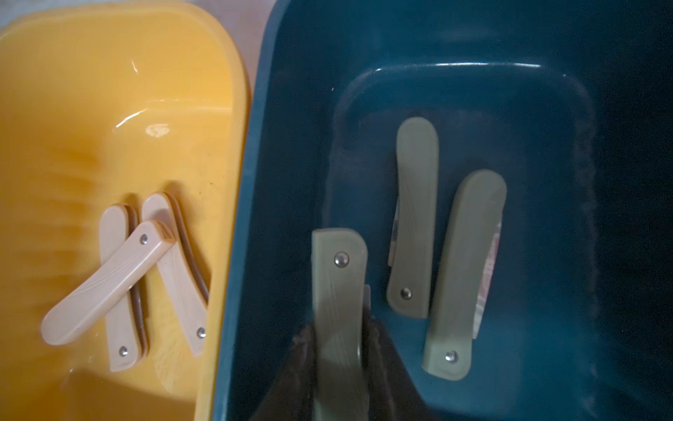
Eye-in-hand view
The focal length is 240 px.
The camera is separated from the sage knife located at (338,276) by 0.092 m.
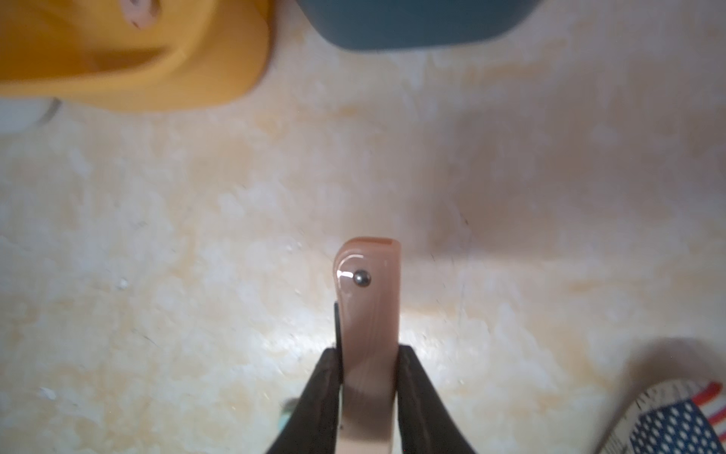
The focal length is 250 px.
The camera is separated from the peach-pink fruit knife located at (369,299) by 0.079 m.
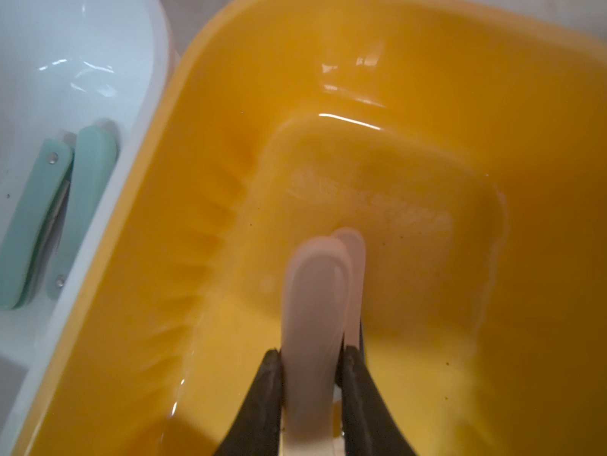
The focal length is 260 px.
The camera is separated from the spot at (33,180) by 0.161 m.
